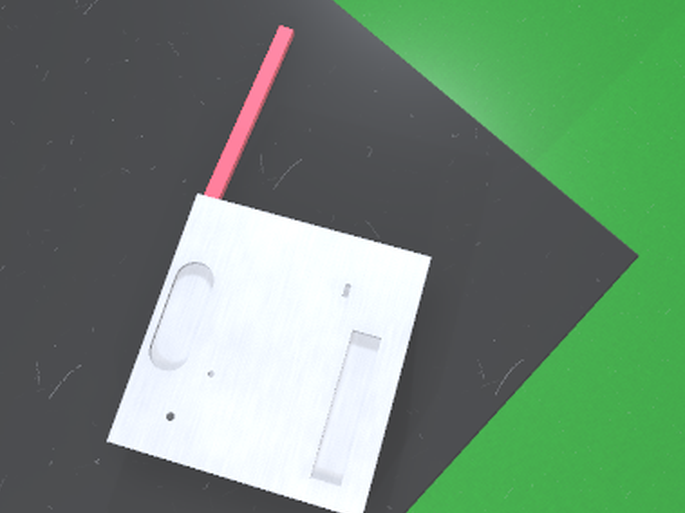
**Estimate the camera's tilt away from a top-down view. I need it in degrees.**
17 degrees.

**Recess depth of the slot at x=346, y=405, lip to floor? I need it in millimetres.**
5 mm.

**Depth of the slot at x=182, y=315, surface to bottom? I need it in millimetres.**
5 mm.

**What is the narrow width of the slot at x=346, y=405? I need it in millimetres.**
24 mm.

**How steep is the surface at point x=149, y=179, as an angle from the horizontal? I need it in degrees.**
0 degrees.

